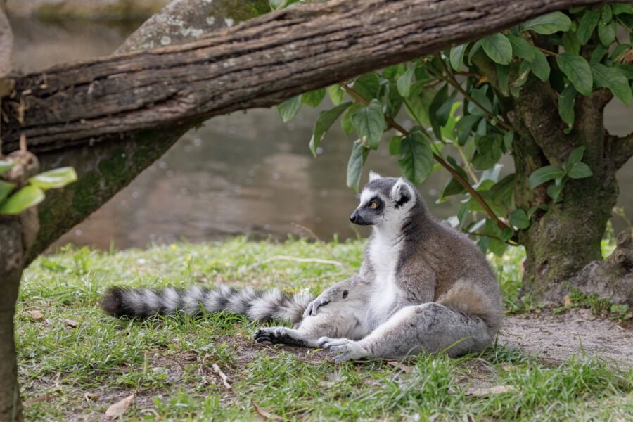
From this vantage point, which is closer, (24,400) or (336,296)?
(24,400)

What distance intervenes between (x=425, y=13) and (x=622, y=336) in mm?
3572

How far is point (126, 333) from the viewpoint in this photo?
7.09 m

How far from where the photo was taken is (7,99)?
4.67 m

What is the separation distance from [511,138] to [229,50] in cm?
423

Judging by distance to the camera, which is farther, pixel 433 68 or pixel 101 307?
pixel 433 68

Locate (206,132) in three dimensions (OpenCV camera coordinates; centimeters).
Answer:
(-221, -157, 2869)

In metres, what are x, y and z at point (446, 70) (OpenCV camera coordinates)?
(0.77, -0.83, 8.44)

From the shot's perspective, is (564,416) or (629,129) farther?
(629,129)

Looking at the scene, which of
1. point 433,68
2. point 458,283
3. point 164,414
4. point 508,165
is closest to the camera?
point 164,414

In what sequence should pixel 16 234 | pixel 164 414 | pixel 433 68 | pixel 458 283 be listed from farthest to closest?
1. pixel 433 68
2. pixel 458 283
3. pixel 164 414
4. pixel 16 234

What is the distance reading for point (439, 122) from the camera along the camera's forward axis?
8.77m

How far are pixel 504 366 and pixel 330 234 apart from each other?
1149 cm

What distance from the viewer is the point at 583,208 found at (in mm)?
8820

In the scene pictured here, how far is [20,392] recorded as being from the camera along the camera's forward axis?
555 cm

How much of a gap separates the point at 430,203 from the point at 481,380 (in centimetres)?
1388

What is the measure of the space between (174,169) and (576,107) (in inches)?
625

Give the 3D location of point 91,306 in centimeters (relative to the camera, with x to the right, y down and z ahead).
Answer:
(-126, 53, 802)

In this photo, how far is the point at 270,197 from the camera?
68.8ft

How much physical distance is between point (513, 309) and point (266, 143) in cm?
1790

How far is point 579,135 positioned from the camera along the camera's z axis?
871 cm

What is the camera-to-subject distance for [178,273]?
1080cm

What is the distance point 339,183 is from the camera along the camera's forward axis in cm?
2220
